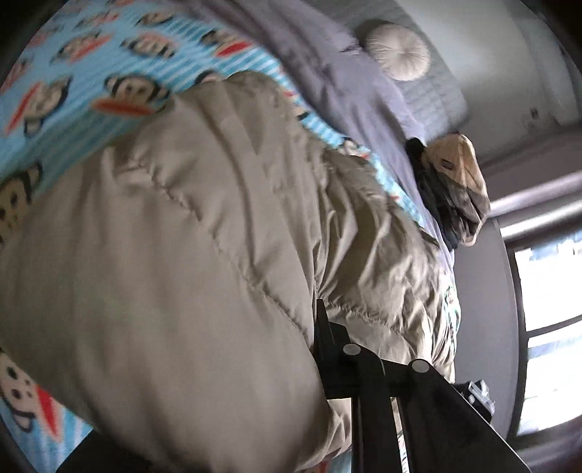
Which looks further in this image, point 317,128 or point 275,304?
point 317,128

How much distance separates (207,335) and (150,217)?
45 millimetres

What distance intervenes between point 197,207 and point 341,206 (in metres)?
0.125

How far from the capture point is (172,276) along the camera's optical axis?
63 mm

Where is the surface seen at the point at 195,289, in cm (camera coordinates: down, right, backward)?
(1.4, -3.1, -6.6)

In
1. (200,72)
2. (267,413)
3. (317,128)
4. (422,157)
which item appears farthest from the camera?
(422,157)

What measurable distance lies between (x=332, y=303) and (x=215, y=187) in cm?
10.5

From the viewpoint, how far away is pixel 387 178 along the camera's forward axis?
0.403m

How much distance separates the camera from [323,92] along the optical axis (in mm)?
344

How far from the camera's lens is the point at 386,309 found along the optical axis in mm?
158

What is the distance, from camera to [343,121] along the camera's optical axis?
0.365 m

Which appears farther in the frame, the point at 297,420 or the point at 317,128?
the point at 317,128

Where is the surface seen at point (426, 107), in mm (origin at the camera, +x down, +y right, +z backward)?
(-875, 843, -1011)

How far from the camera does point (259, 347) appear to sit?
0.225 ft

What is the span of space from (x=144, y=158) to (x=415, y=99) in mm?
1493

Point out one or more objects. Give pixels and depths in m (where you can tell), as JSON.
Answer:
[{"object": "window", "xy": [550, 327]}, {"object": "round white cushion", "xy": [398, 51]}, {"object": "blue striped monkey-print blanket", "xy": [90, 54]}, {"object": "lilac duvet", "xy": [326, 72], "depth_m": 0.411}, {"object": "beige quilted puffy jacket", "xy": [189, 261], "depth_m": 0.070}]

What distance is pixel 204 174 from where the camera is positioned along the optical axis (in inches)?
3.37

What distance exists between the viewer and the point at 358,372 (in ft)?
0.221
